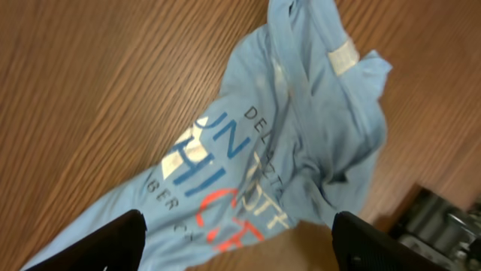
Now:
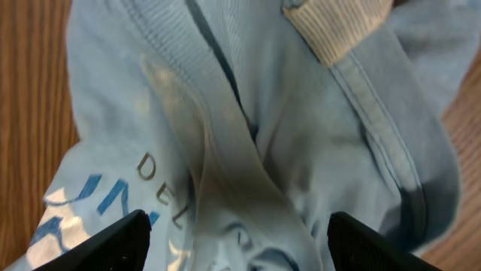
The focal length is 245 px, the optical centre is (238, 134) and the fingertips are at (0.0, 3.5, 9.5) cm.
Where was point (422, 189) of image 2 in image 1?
[372, 132]
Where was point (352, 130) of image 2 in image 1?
[344, 104]
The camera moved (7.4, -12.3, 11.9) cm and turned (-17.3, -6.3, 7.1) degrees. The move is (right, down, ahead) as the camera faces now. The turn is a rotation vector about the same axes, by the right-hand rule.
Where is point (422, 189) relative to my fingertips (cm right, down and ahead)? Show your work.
Match in image 1: (372, 132)
Lens distortion: small
Corrected for the turn = (372, 132) rotated by (17.3, 6.3, -7.1) degrees = (413, 31)
Disparity in y = 31 - 189 = -158 px
Pixels from centre = 31 - 134 = -103 px
Depth = (focal length · move down - pixels from centre · move ahead) / disparity = (245 · (-12.3) - (-103) · 11.9) / (-158) = (-3013.5 - (-1225.7)) / (-158) = -1787.8 / (-158) = 11.3 cm
Right of the camera = (x - centre x) · depth / focal length = (422 - 238) · 11.3 / 245 = 8.5 cm
Down from the camera = (y - centre y) · depth / focal length = (189 - 134) · 11.3 / 245 = 2.5 cm
From the fingertips = (right, down, depth) - fingertips = (8.5, 2.5, 11.3) - (0.0, 3.5, 9.5) = (8.5, -1.0, 1.8) cm
Would the fingertips close on that exact spot? no
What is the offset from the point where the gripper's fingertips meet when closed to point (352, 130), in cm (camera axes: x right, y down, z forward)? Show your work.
Match in image 1: (344, 104)
Lens distortion: small
Corrected for the turn = (344, 104) rotated by (17.3, 6.3, -7.1) degrees = (380, 2)
Disparity in y = 2 - 130 = -128 px
Pixels from centre = 2 - 134 = -132 px
Depth = (focal length · move down - pixels from centre · move ahead) / disparity = (245 · (-12.3) - (-132) · 11.9) / (-128) = (-3013.5 - (-1570.8)) / (-128) = -1442.7 / (-128) = 11.3 cm
Right of the camera = (x - centre x) · depth / focal length = (352 - 238) · 11.3 / 245 = 5.3 cm
Down from the camera = (y - centre y) · depth / focal length = (130 - 134) · 11.3 / 245 = -0.2 cm
From the fingertips = (right, down, depth) - fingertips = (5.3, -0.2, 11.3) - (0.0, 3.5, 9.5) = (5.3, -3.7, 1.8) cm
Would the fingertips close on that exact spot? no
